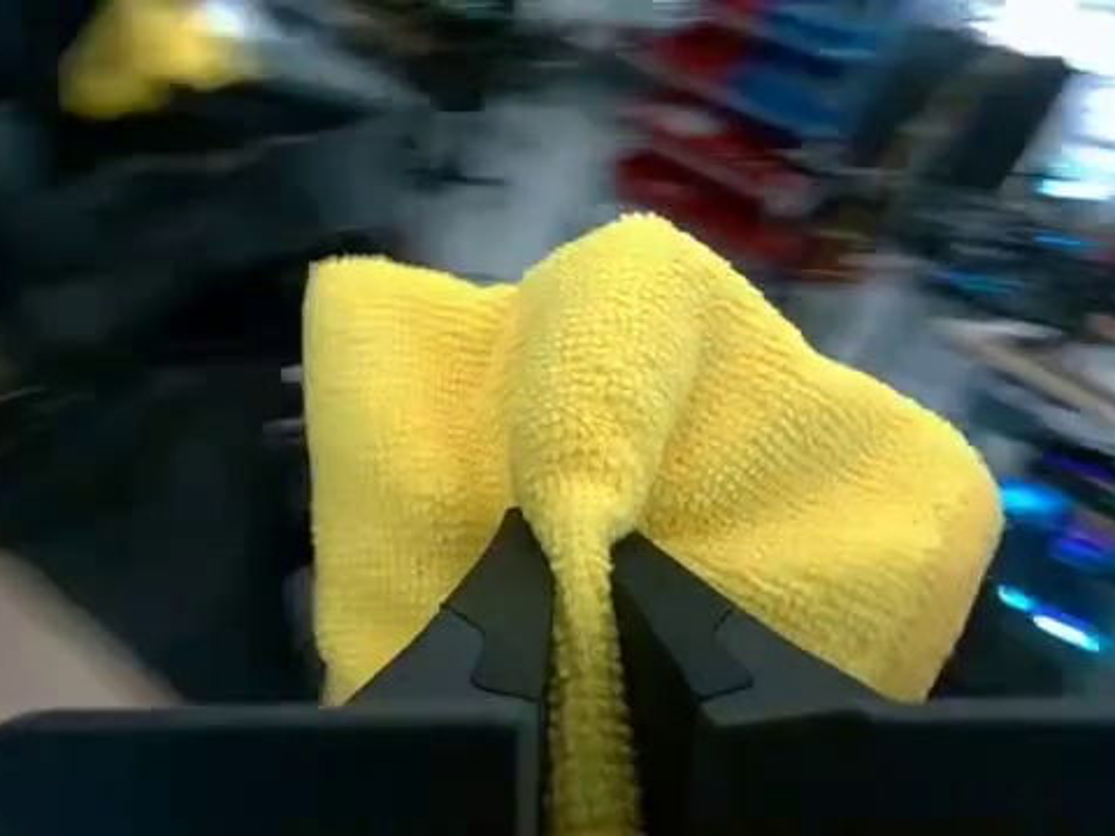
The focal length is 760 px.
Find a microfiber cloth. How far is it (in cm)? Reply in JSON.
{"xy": [605, 395], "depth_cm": 9.6}
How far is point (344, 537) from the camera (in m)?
0.107
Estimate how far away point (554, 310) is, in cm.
10.5
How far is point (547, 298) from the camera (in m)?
0.107
